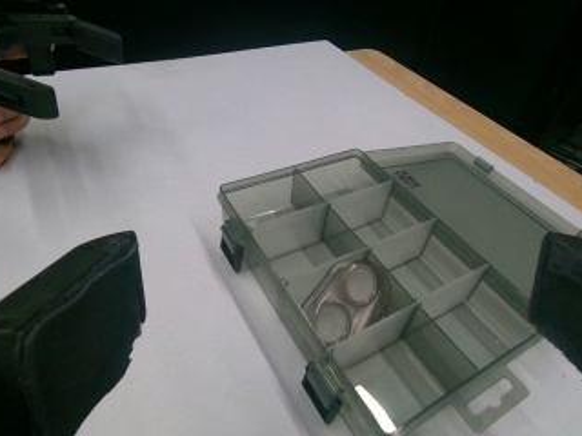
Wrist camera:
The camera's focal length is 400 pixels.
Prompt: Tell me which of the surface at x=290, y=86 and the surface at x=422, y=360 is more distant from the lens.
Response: The surface at x=290, y=86.

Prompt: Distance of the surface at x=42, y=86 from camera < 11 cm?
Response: No.

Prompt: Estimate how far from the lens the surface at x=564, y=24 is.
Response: 121.6 cm.

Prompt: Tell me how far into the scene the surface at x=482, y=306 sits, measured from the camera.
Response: 27.6 cm.

